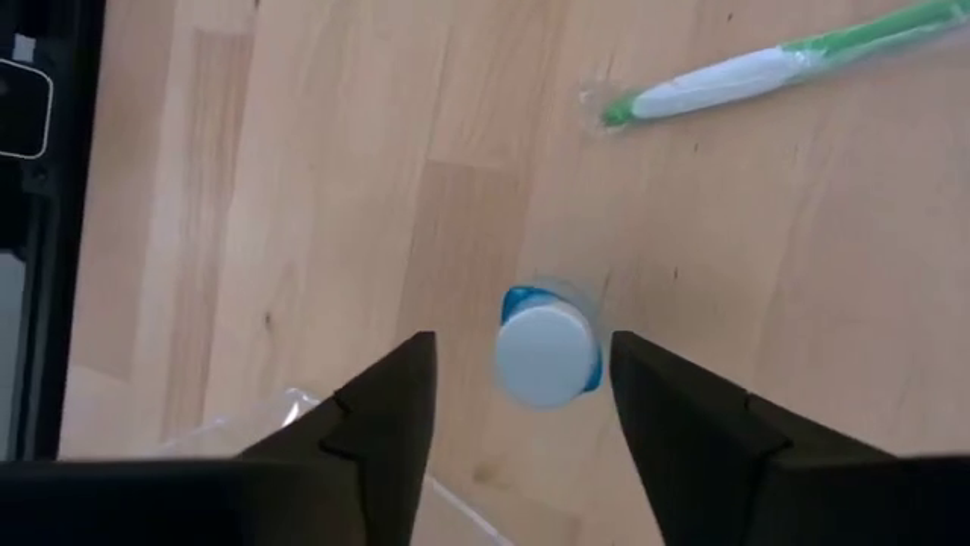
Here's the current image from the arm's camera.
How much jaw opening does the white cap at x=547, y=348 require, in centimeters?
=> 2.5 cm.
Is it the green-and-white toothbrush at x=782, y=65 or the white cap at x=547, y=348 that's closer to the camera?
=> The white cap.
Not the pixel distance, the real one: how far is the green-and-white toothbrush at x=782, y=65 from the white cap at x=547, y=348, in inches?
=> 5.2 in.
